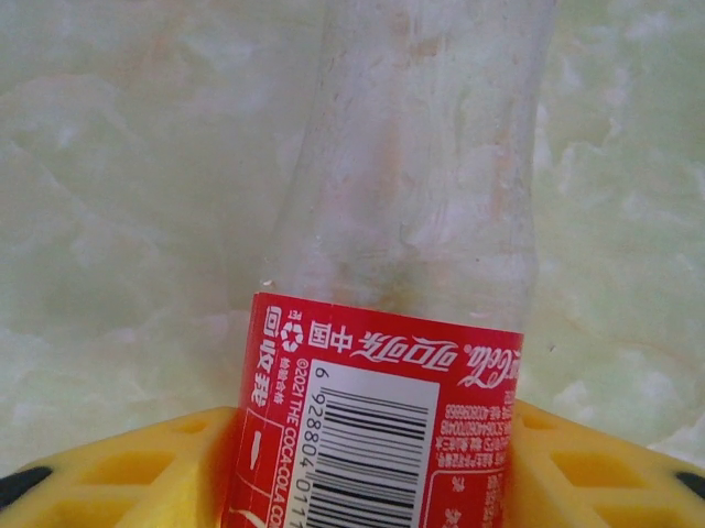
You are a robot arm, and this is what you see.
> From the camera, how far is pixel (x=242, y=114) in millimeters? Digits only.
132
> is pixel (x=582, y=397) closer than 100 mm to the camera
no
> Depth of pixel (x=616, y=283) from the viewer in millimeters? Digits only.
140
